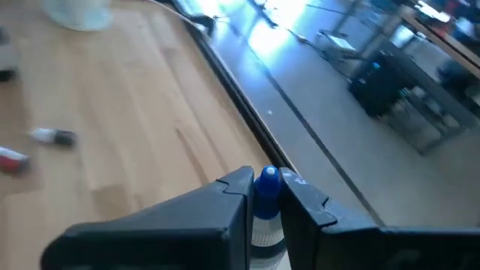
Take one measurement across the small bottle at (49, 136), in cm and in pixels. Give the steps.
Actual size ≈ 5.5 cm
Edge pixels: (30, 133), (75, 140)
Size in the image = √((75 - 30)² + (140 - 133)²) = 46 px
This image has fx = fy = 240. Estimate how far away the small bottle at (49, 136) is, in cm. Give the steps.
Distance from the camera = focal length × actual size / size in the image = 240 × 5.5 / 46 = 28.7 cm
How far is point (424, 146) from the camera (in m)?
2.504
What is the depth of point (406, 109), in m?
2.660
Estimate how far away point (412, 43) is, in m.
2.663
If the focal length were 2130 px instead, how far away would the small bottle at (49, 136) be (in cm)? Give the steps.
Distance from the camera = focal length × actual size / size in the image = 2130 × 5.5 / 46 = 254.7 cm
